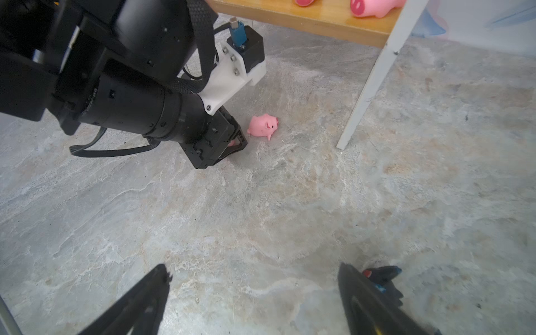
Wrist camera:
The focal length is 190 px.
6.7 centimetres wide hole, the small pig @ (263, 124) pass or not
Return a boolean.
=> true
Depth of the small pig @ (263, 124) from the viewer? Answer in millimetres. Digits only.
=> 292
